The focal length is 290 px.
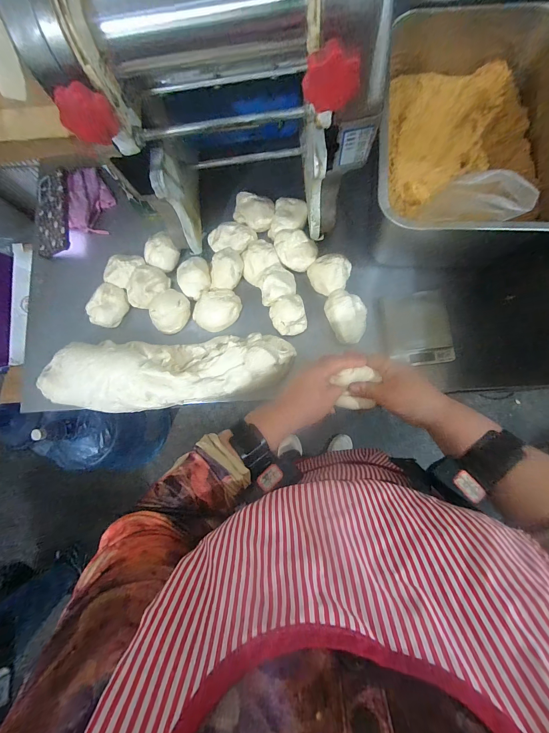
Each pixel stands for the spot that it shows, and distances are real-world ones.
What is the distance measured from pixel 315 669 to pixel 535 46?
2.519 ft

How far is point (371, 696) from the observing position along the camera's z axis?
14.3 cm

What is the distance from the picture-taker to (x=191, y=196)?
1.631ft

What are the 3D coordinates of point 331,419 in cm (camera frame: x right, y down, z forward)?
(25.3, 23.7, 129.4)

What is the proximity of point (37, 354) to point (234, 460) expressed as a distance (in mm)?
485

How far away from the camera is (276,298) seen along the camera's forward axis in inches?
19.08

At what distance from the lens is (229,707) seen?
14.4cm

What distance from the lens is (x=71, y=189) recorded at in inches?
22.89

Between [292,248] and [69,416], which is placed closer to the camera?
[292,248]

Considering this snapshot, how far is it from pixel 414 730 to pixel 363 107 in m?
0.445

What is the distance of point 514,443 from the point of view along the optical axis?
30.3 cm

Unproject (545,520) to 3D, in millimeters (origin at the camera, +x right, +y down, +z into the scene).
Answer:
(249, 141, 268)

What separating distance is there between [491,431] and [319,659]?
270 mm

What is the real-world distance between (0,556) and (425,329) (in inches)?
76.32

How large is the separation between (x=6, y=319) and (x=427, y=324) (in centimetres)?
102.0

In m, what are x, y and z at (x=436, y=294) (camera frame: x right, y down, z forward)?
(0.264, -0.118, 0.474)

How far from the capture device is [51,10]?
21.7cm

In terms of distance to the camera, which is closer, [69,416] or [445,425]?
[445,425]

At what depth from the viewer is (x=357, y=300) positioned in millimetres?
487

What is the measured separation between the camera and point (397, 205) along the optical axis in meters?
0.457

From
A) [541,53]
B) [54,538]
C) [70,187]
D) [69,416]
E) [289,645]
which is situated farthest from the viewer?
[54,538]

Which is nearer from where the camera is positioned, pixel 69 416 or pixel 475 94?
pixel 475 94

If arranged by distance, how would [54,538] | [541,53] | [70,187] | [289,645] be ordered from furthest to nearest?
[54,538] → [70,187] → [541,53] → [289,645]
